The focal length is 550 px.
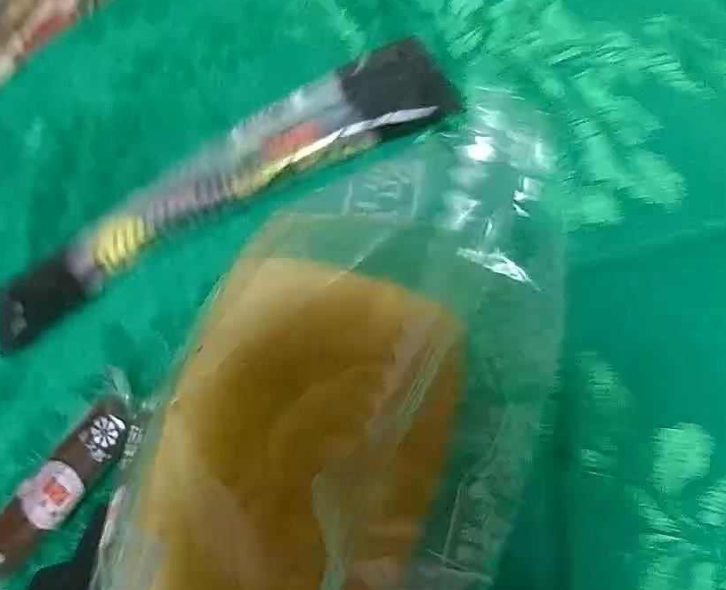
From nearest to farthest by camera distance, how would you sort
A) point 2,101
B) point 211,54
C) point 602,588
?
point 602,588 < point 211,54 < point 2,101

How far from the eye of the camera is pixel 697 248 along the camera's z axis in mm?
134

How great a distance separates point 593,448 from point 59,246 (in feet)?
0.794

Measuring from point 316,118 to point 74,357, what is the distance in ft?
0.444

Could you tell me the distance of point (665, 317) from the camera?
0.426 feet

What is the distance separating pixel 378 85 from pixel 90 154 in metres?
0.167

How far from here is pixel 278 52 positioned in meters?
0.237

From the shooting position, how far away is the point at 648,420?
121mm

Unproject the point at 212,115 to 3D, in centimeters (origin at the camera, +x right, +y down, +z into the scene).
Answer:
(-6.4, -8.3, 23.4)

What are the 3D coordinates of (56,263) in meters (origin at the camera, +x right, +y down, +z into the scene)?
(-0.132, -0.017, 0.214)

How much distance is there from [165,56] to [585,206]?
239mm

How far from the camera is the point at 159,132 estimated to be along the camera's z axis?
0.243 m

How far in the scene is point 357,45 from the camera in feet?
0.716

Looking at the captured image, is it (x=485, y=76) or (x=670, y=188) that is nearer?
(x=670, y=188)

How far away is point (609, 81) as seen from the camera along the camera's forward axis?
167 millimetres

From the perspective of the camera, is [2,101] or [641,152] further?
[2,101]

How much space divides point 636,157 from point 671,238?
0.029 metres

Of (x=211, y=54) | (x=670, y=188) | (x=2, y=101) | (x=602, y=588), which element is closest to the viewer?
(x=602, y=588)

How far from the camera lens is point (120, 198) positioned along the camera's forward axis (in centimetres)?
23.3

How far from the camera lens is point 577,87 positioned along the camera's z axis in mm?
170

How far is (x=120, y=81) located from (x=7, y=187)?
0.101 meters

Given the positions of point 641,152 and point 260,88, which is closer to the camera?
point 641,152

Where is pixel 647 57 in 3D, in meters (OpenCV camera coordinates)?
(0.106, -0.087, 0.166)
